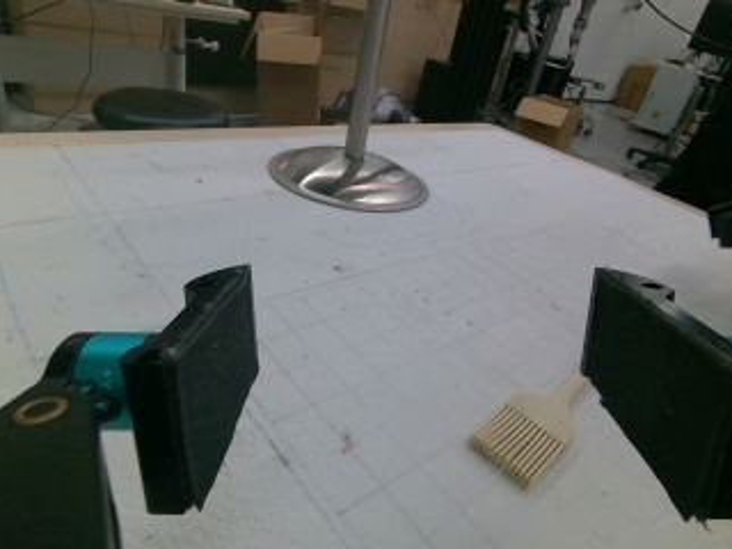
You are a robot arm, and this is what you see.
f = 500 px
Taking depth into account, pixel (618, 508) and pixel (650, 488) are 0.024m apart.
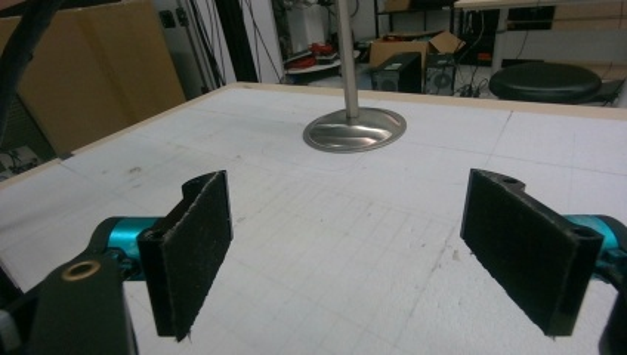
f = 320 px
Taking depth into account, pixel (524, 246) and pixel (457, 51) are 2.679m apart.
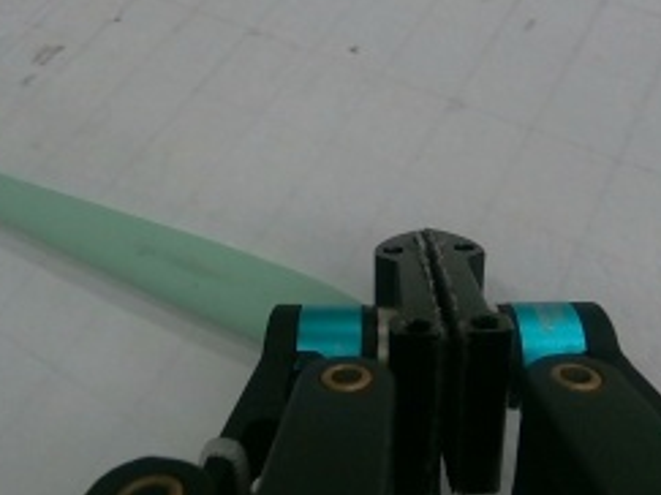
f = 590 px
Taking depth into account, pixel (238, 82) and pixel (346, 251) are 0.057m apart.
